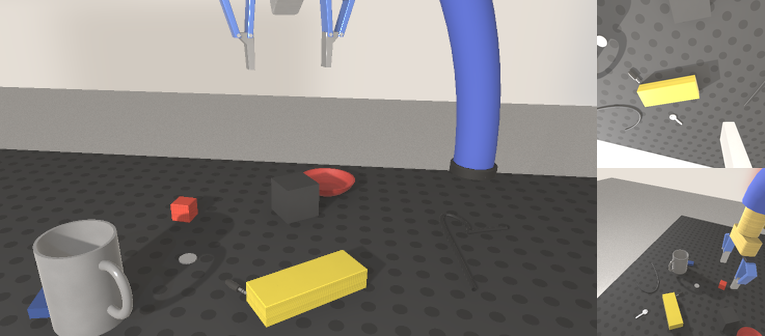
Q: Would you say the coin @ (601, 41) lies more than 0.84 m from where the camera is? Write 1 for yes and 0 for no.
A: 0
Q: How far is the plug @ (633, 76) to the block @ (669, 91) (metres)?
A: 0.090 m
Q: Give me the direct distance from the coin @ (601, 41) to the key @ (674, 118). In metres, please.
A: 0.268 m
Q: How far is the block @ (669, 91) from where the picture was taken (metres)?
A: 0.376 m
